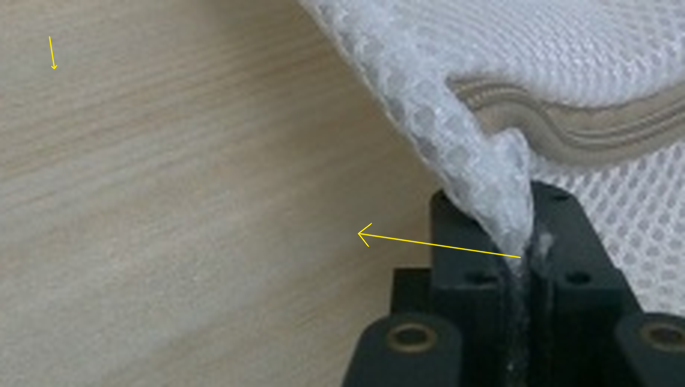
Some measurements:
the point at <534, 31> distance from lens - 0.119 m.
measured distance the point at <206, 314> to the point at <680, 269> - 0.087 m.
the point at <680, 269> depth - 0.114 m.
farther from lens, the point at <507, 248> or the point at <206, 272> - The point at <206, 272>.
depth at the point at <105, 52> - 0.132 m.
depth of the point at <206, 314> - 0.117 m.
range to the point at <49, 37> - 0.131 m.
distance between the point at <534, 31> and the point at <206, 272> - 0.075 m.
